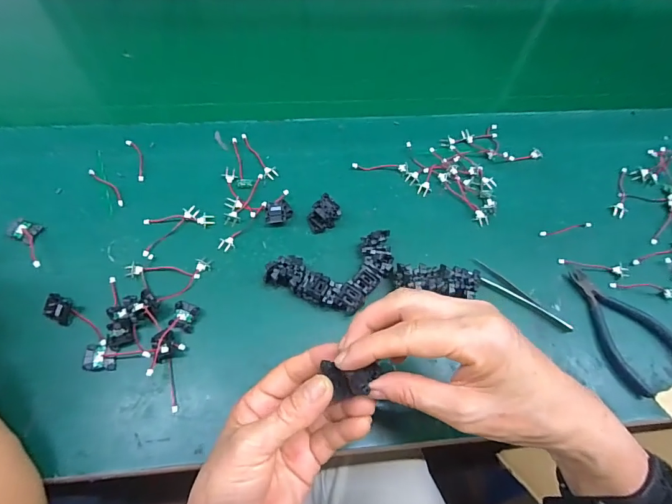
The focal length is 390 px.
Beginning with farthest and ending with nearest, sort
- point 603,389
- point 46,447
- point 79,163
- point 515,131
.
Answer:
point 515,131 > point 79,163 > point 603,389 > point 46,447

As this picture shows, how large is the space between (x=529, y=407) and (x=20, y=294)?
0.411 m

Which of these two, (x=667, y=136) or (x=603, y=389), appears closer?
(x=603, y=389)

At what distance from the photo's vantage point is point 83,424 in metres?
0.310

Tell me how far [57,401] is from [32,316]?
3.17 inches

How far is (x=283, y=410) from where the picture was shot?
0.784 ft

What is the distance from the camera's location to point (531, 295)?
38.0 centimetres

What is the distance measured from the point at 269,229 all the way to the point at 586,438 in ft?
0.973

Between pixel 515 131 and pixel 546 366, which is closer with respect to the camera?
pixel 546 366

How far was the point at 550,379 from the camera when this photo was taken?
218mm

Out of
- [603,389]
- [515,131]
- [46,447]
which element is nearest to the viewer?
[46,447]

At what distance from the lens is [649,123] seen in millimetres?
498

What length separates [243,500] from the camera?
0.226 m

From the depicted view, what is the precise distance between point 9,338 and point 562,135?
611 millimetres

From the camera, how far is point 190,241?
0.382 meters

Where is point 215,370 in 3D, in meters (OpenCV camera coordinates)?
(-0.102, 0.101, 0.333)

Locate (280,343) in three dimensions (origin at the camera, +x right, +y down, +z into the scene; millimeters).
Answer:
(-49, 81, 346)

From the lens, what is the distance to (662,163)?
44.9 centimetres

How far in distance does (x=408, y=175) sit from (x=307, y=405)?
0.905 ft

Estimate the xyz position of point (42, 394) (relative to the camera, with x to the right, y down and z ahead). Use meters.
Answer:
(-0.240, 0.116, 0.319)

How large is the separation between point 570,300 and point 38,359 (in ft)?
1.577

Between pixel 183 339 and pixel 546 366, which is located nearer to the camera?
pixel 546 366

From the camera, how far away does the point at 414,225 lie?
41.0 centimetres
